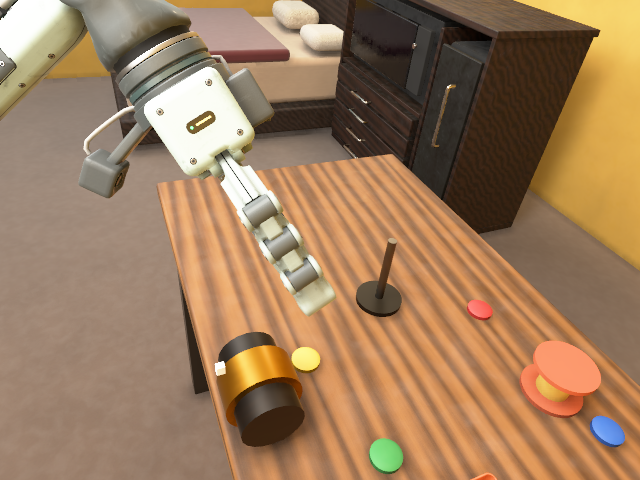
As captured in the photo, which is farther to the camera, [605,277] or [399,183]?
[605,277]

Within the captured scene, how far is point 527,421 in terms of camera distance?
727 mm

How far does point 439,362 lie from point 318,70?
2.621 meters

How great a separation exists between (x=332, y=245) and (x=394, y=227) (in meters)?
0.175

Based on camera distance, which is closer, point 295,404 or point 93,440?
point 295,404

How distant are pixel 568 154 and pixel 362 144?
1.192 metres

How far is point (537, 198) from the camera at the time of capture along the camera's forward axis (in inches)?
113.17

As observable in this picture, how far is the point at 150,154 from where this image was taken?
2.855m

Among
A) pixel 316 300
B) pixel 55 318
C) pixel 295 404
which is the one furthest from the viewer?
pixel 55 318

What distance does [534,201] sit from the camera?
2.842 metres

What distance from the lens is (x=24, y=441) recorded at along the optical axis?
1415mm

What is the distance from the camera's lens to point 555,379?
71.0 cm

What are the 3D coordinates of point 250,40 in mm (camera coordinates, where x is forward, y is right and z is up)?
(2962, -448, 1286)

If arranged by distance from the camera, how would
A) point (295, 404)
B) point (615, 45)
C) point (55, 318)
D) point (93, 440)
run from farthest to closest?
point (615, 45)
point (55, 318)
point (93, 440)
point (295, 404)

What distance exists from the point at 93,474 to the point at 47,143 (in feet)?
7.260

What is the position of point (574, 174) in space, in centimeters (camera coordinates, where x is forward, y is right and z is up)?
(263.8, 146.1, 37.6)

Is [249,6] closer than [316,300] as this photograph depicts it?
No

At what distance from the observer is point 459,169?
213.5cm

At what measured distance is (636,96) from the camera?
88.62 inches

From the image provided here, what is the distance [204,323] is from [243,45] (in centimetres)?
247.0

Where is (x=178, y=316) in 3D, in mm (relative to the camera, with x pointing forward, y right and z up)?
(1861, -573, -310)

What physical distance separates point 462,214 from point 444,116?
1.709 ft

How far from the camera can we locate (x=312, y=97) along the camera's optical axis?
10.340ft
